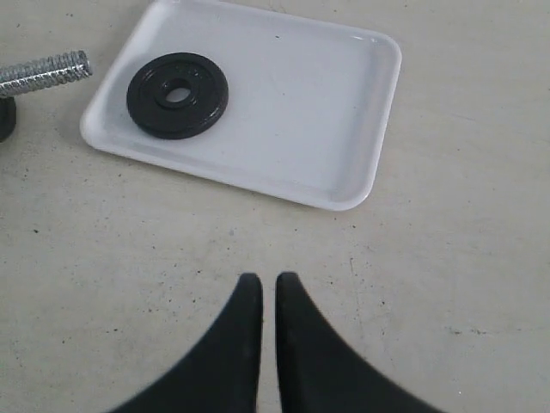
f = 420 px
How far do I shift left or right to line up with the white tray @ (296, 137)? Around 2.4 centimeters to the right.
How far from the camera would you say the white tray is? 37.0 centimeters or so.
